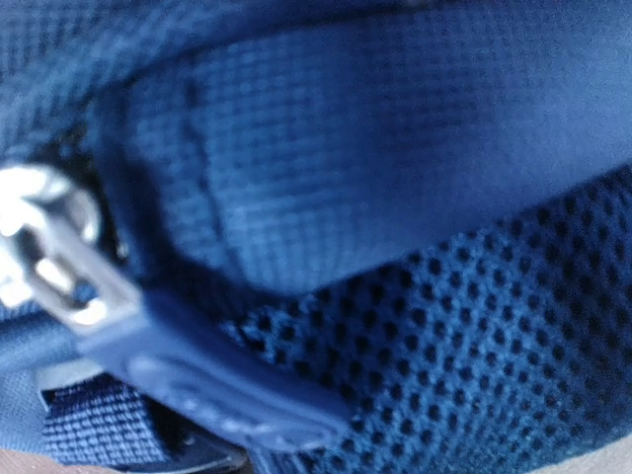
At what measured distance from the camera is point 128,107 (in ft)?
0.126

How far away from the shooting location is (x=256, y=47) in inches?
1.53

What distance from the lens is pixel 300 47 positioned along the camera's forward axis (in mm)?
39

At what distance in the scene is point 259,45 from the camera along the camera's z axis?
3.9 centimetres

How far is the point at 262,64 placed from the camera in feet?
0.128

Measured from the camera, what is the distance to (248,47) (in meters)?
0.039

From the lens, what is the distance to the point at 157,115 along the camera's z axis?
0.038 meters

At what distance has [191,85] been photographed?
1.53 inches
